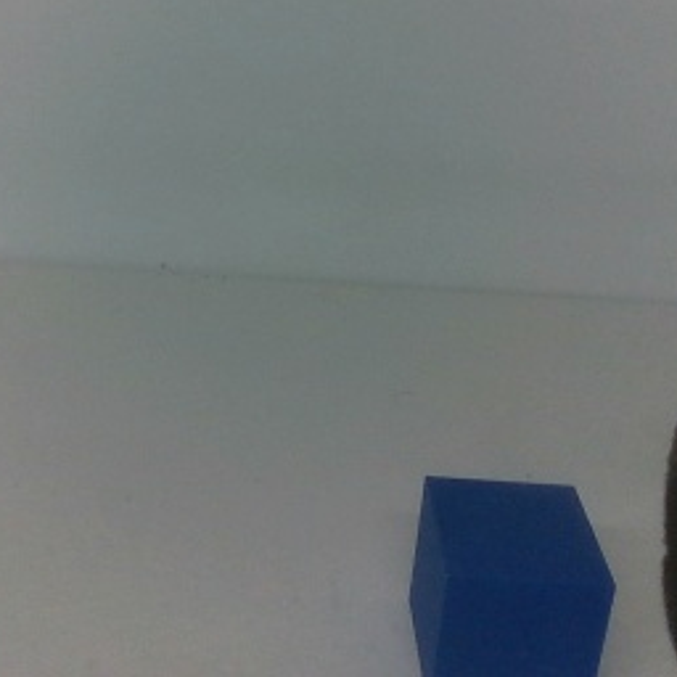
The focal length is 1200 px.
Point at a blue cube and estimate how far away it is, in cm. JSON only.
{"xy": [511, 593], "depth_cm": 35.0}
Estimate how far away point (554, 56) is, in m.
0.606
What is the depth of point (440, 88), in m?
0.613
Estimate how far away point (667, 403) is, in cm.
56.0
